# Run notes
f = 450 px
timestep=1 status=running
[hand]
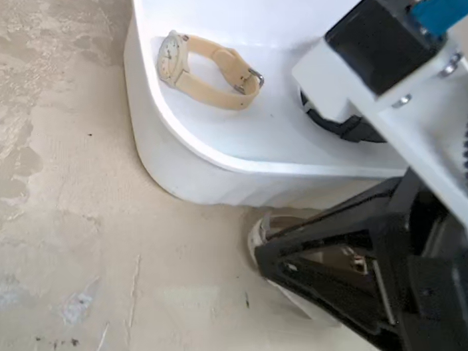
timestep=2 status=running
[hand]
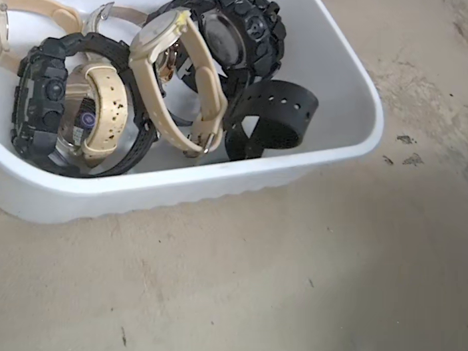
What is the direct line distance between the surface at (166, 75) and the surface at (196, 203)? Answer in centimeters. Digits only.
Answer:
7.7
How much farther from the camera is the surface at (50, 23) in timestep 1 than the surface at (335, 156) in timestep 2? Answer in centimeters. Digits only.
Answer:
5.4
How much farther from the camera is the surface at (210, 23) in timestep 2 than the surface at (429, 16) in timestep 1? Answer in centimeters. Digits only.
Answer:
6.8
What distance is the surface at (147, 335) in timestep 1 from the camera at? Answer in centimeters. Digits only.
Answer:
23.1
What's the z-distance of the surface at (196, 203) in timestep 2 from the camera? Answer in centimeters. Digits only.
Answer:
26.7
